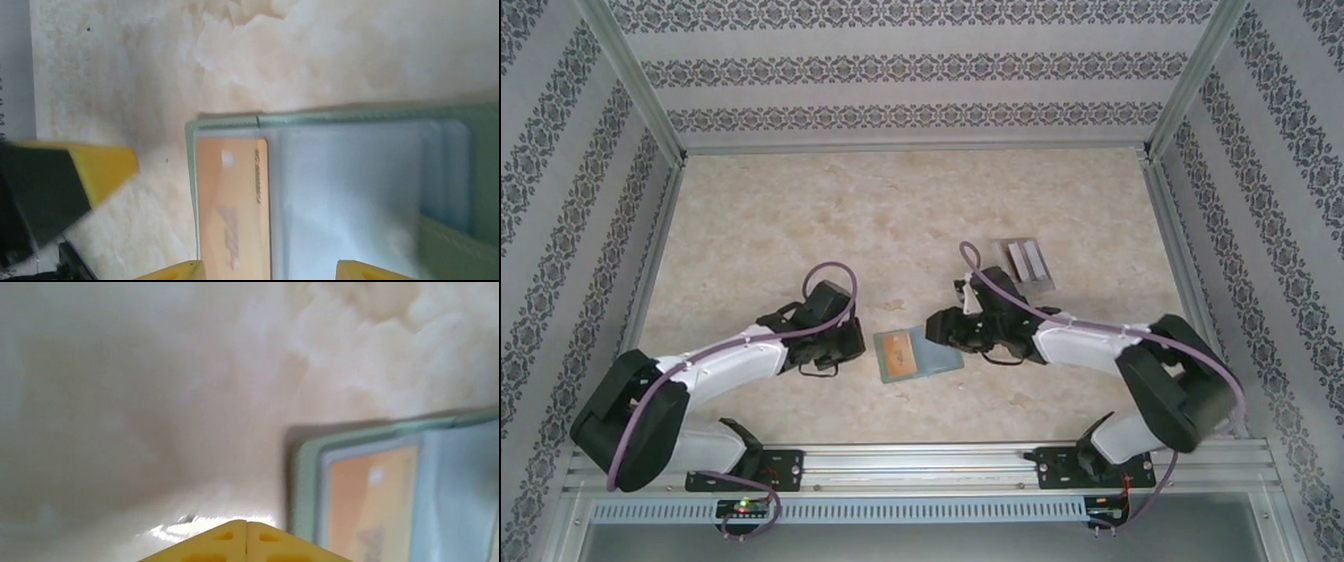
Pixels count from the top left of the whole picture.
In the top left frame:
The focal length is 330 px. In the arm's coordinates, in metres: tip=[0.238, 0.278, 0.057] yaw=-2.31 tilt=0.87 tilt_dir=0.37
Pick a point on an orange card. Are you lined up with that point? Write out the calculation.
Orange card: pixel (236, 225)
Spot straight below the gripper: (362, 235)
Offset right in the image ≈ -0.066 m
Offset up in the image ≈ -0.010 m (as if seen from straight overhead; perspective puts the point's pixel above the landing spot)
Image right, in the arm's axes = (cos(yaw), sin(yaw)) = (cos(-2.31), sin(-2.31)) = (-0.674, -0.739)
Image up, in the arm's axes = (-sin(yaw), cos(yaw)) = (0.739, -0.674)
Move = offset right × image right + offset up × image up = -0.066 × (-0.674, -0.739) + (-0.010) × (0.739, -0.674) = (0.037, 0.056) m
Goal = tip + move = (0.238, 0.278) + (0.037, 0.056) = (0.275, 0.334) m
Length of the move = √(0.037² + 0.056²) = 0.067 m
Lined up (within 0.02 m)? 0.067 ≥ 0.02, so no
